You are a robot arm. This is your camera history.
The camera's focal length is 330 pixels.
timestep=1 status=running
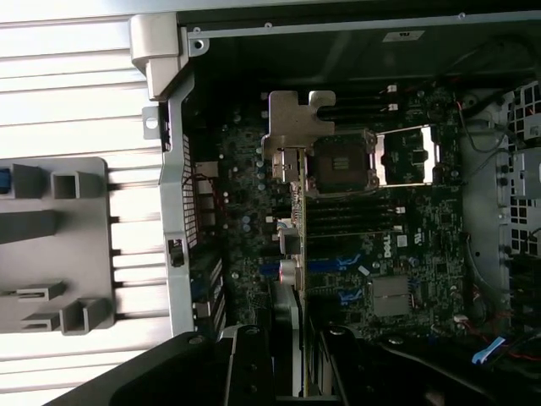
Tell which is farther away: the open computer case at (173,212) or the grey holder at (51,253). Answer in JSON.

{"result": "grey holder"}

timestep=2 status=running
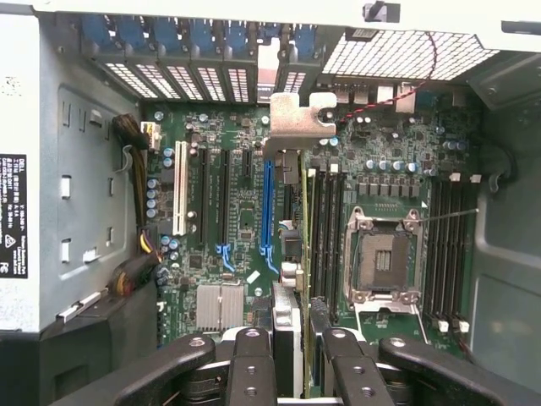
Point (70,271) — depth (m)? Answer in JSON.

{"result_m": 0.204}

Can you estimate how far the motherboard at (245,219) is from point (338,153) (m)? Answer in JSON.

{"result_m": 0.110}

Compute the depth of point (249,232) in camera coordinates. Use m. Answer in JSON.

{"result_m": 0.320}

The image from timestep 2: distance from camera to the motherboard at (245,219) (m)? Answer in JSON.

{"result_m": 0.320}

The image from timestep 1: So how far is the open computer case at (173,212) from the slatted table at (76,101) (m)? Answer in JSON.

{"result_m": 0.261}

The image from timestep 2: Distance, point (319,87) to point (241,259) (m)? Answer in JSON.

{"result_m": 0.174}

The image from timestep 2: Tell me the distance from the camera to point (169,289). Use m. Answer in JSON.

{"result_m": 0.320}

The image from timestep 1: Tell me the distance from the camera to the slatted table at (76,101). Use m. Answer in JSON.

{"result_m": 0.393}

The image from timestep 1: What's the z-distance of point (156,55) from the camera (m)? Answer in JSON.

{"result_m": 0.230}

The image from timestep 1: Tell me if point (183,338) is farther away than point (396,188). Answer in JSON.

{"result": false}

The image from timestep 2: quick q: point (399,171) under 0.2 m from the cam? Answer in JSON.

{"result": false}

